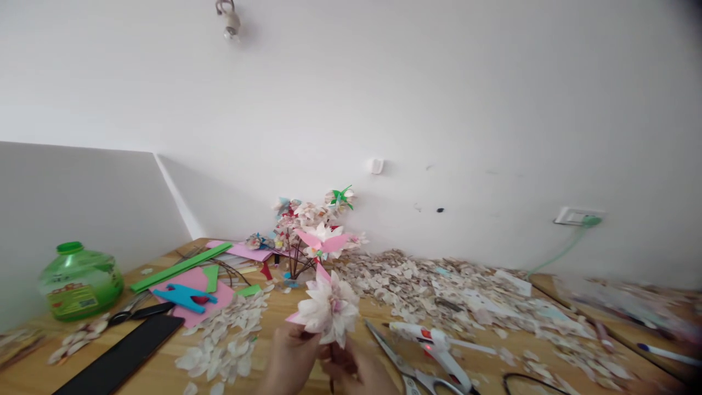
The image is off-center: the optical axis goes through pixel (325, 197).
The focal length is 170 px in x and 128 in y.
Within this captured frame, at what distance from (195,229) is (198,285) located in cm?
36.2

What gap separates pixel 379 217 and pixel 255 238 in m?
0.441

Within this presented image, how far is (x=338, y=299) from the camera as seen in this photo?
22.2 cm

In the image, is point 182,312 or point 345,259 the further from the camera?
point 345,259

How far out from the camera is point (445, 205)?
581 millimetres

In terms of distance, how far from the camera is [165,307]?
0.386 meters

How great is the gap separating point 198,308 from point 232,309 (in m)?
0.068

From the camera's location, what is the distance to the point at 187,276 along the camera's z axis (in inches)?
18.86

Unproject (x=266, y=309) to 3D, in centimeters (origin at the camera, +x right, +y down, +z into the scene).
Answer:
(-13.6, 34.3, 40.2)

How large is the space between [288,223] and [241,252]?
0.231m

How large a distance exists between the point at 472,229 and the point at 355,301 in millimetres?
604

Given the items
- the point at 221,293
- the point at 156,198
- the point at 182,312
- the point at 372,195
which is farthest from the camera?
the point at 156,198

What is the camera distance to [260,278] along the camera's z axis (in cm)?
49.8

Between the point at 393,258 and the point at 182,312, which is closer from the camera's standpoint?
the point at 182,312

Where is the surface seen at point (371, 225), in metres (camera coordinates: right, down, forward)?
(0.164, 0.133, 0.619)

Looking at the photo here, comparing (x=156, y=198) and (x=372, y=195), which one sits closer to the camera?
(x=372, y=195)

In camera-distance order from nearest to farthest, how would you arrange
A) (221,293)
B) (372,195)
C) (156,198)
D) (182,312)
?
(182,312)
(221,293)
(372,195)
(156,198)

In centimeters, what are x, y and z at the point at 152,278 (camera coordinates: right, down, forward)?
(-46.5, 29.0, 46.8)

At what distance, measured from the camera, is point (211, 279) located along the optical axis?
470 millimetres

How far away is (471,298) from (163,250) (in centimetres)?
108.0

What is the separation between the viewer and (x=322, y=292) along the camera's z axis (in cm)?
21.6

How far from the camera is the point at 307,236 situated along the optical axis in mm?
265

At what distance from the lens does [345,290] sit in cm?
23.4
